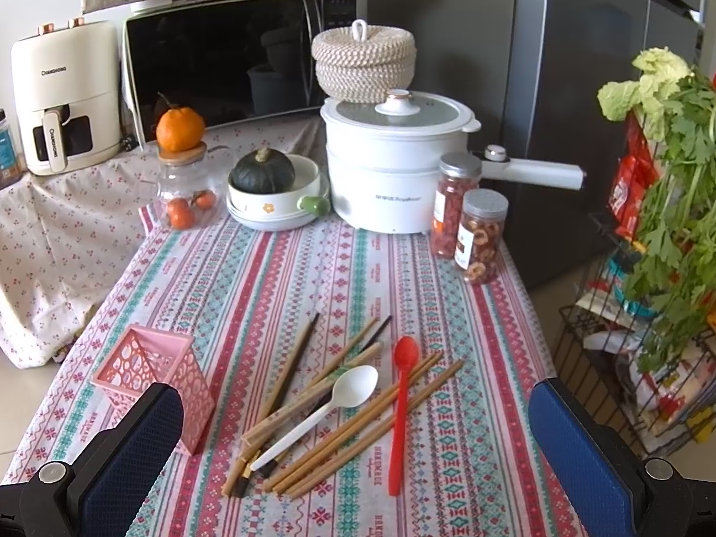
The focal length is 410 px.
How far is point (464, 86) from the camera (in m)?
0.79
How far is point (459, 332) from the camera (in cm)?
48.2
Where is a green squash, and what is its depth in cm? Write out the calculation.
Position in the image: (274, 190)
Edges: (231, 170), (294, 170)
Size in the image = 294 - 231 = 63 px
True size ≈ 10.4 cm
Distance from the camera = focal length · true size / size in the image = 410 · 10.4 / 63 = 67.7 cm
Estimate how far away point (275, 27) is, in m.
0.68
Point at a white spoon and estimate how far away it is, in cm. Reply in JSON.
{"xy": [324, 412], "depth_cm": 37.5}
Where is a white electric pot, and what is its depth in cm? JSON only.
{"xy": [396, 168], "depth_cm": 56.1}
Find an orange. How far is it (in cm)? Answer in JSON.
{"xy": [180, 130], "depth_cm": 59.0}
